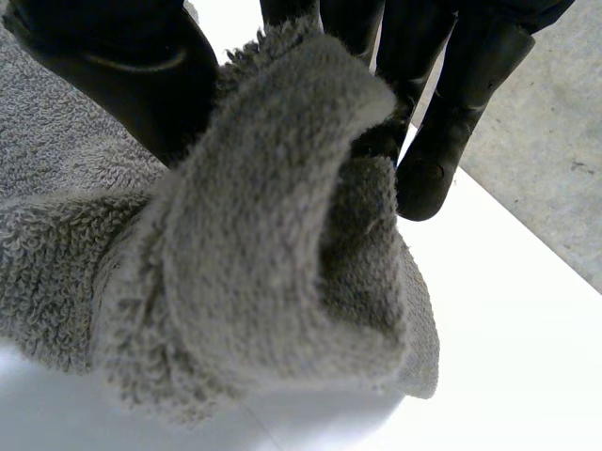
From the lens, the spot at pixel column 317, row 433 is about 0.16 m away.
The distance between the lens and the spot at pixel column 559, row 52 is 0.48 m.
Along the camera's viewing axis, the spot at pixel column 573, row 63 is 0.48 m out.
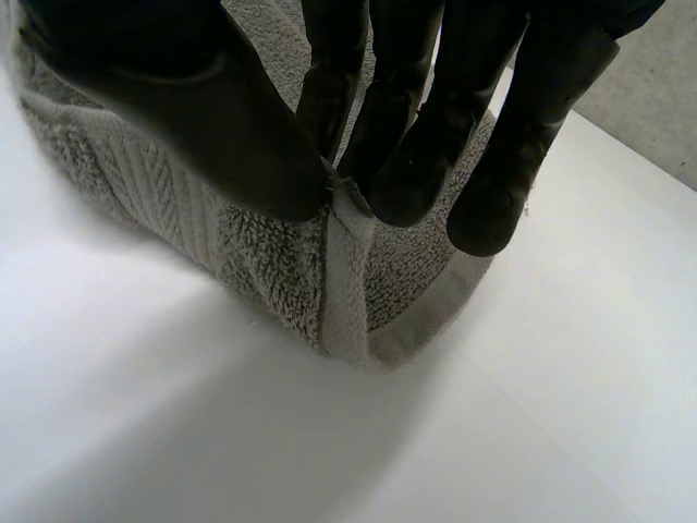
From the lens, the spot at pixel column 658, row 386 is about 0.22 m away.
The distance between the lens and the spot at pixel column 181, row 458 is 0.13 m.
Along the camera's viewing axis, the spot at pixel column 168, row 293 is 0.15 m out.
